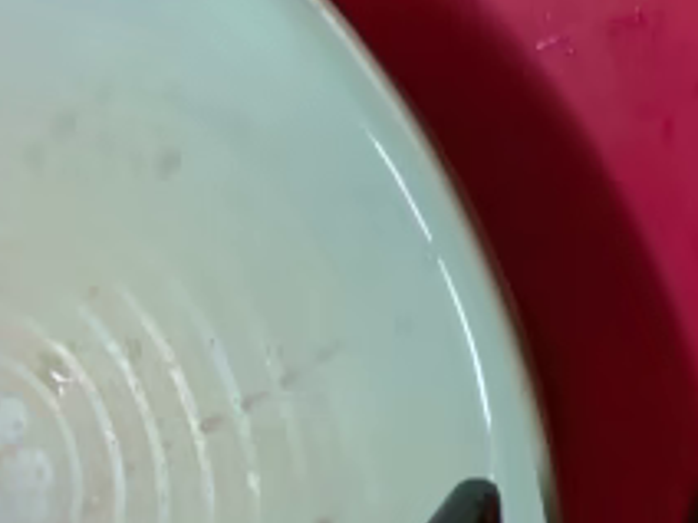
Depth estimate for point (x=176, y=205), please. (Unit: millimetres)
~140 mm

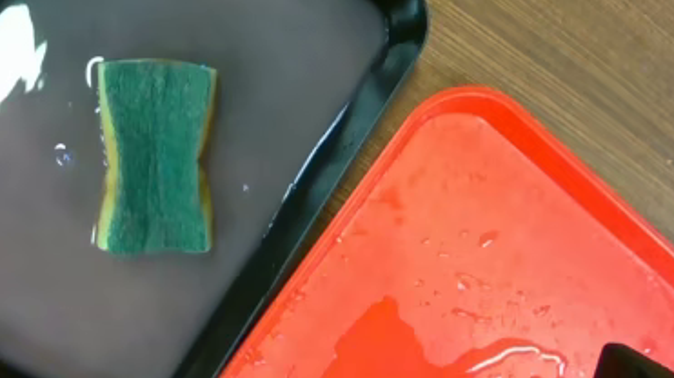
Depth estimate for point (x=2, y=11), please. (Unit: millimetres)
~263 mm

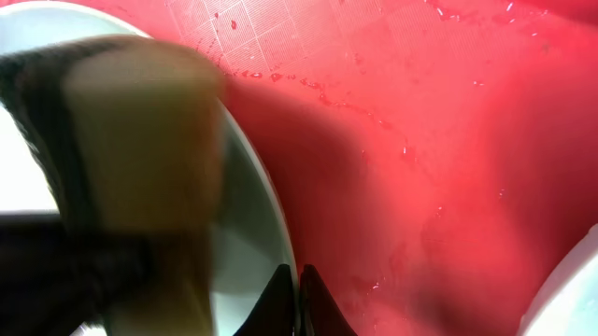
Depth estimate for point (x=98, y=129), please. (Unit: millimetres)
~67 mm

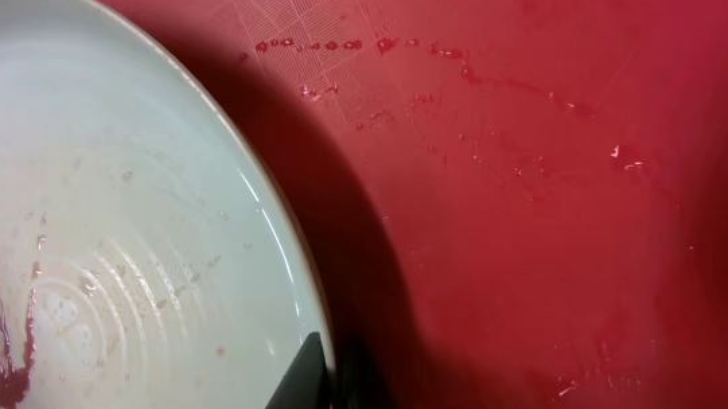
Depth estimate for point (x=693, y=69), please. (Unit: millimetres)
~71 mm

